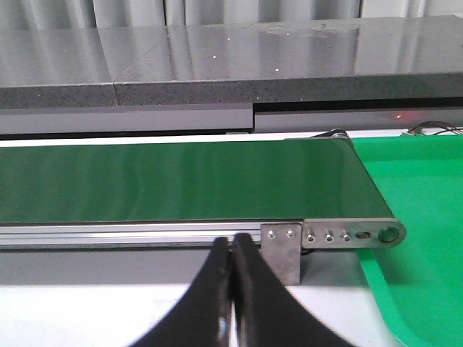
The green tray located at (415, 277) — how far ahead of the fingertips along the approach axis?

16.5 cm

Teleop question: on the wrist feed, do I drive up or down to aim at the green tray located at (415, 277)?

down

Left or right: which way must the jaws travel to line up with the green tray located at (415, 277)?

right

